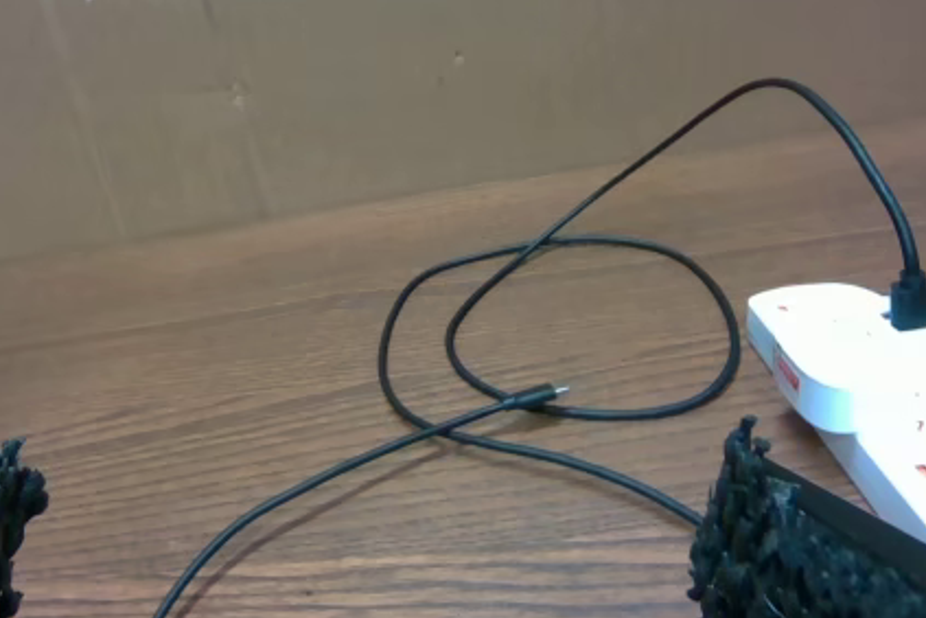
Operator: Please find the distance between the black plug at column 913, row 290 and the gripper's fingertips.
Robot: Approx. 275 millimeters
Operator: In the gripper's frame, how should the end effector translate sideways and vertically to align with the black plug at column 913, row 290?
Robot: Right by 209 millimeters, down by 65 millimeters
